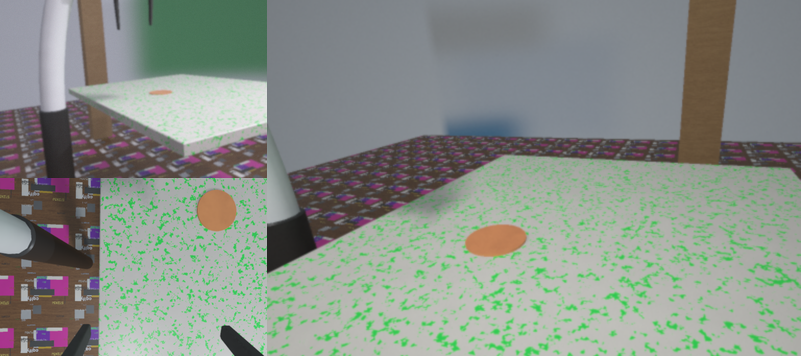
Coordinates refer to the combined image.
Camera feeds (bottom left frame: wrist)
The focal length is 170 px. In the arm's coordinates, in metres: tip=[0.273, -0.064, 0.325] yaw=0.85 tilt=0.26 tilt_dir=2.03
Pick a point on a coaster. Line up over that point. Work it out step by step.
Coaster: at (216, 210)
Spot straight below the gripper: (130, 293)
Error right in the image ≈ 0.203 m
Error up in the image ≈ 0.199 m
Image right, in the arm's axes = (cos(yaw), sin(yaw)) = (cos(0.85), sin(0.85)) = (0.660, 0.751)
Image up, in the arm's axes = (-sin(yaw), cos(yaw)) = (-0.751, 0.660)
Move = error right × image right + error up × image up = 0.203 × (0.660, 0.751) + 0.199 × (-0.751, 0.660) = (-0.015, 0.284) m
New position = tip + move = (0.273, -0.064) + (-0.015, 0.284) = (0.258, 0.220) m
Length of the move = √((-0.015)² + 0.284²) = 0.284 m
Lined up before moving (within 0.02 m)? 0.284 ≥ 0.02, so no
